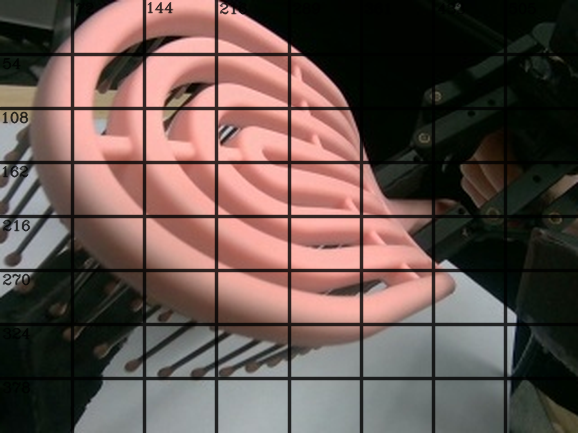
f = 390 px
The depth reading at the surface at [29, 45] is 183.3cm.
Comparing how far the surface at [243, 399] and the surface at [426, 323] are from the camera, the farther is the surface at [426, 323].
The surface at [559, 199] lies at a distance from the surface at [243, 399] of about 21.0cm.
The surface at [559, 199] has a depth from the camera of 14.5cm.
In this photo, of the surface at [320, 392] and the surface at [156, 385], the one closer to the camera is the surface at [156, 385].
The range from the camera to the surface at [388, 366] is 34.3cm.
